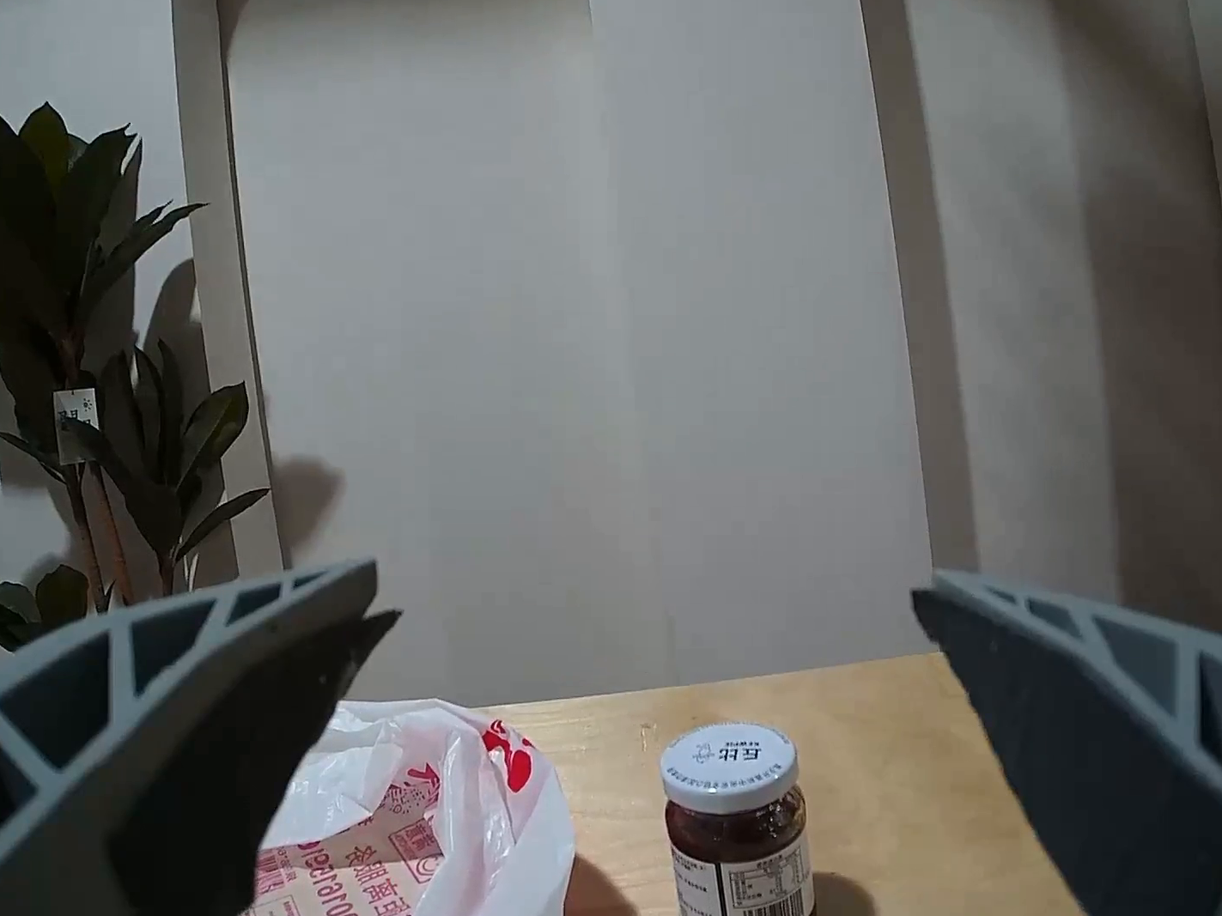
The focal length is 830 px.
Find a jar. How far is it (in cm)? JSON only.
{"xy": [734, 812], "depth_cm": 30.7}
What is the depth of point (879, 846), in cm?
38.9
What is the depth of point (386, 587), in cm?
171.6
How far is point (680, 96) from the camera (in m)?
1.509
